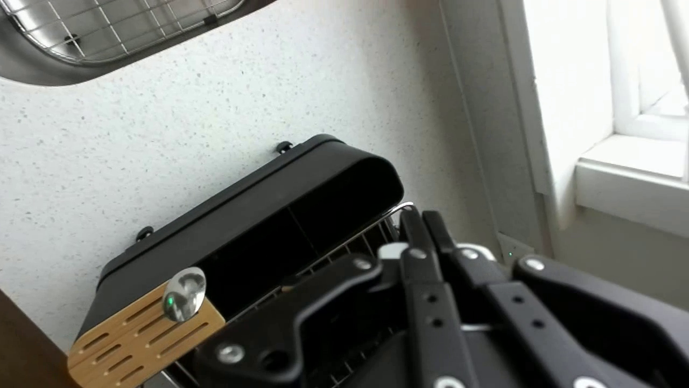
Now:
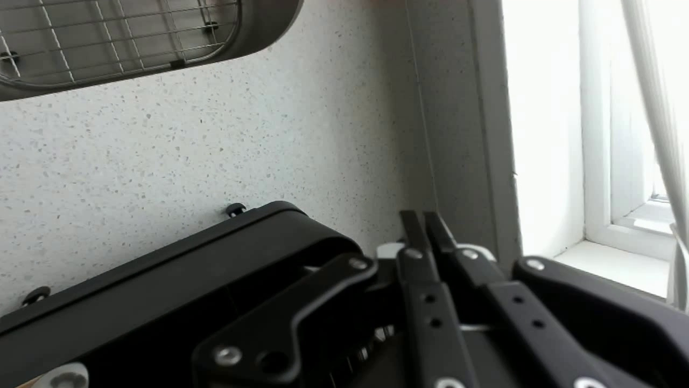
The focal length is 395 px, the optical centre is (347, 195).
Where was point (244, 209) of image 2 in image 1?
[291, 145]
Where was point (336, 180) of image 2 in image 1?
[369, 108]
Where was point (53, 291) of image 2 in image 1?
[155, 229]
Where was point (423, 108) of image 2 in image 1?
[446, 25]
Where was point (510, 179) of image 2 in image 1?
[531, 84]
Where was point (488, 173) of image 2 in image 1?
[513, 81]
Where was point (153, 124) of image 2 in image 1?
[204, 82]
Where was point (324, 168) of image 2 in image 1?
[356, 99]
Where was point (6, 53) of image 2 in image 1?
[69, 36]
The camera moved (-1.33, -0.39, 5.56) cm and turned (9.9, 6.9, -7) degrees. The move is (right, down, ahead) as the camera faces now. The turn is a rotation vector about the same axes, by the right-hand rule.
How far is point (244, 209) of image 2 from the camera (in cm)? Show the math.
In image 1: (291, 145)
Lens distortion: small
Without the rotation = (291, 145) rotated by (-9.9, -6.9, 7) degrees = (245, 204)
Shift in y = 204 - 209 = -5 px, too small to triangulate
Depth: about 43.1 cm
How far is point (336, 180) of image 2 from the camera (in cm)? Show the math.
In image 1: (369, 108)
Lens distortion: small
Without the rotation = (369, 108) rotated by (-9.9, -6.9, 7) degrees = (328, 178)
Shift in x = 328 - 336 = -8 px, too small to triangulate
Depth: about 50.2 cm
